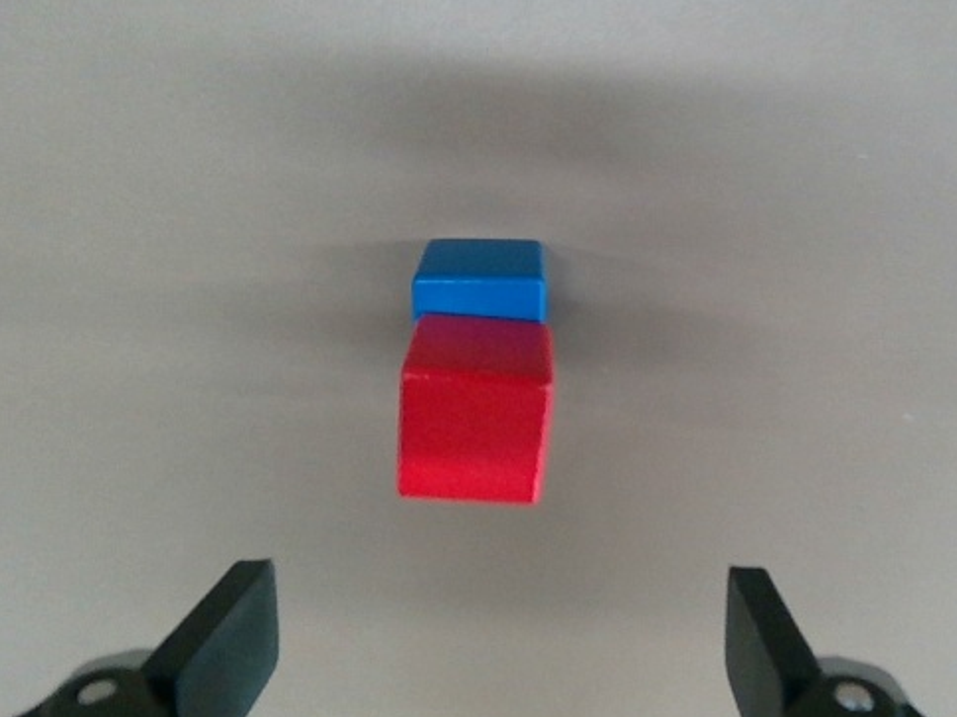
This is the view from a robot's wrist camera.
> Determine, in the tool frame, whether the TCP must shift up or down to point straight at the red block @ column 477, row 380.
up
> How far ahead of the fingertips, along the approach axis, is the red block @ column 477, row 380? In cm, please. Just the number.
8.8
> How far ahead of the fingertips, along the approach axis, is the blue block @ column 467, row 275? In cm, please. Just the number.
13.7
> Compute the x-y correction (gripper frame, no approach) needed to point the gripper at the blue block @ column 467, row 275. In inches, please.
0.9 to the left, then 2.2 up
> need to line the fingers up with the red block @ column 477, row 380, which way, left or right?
left
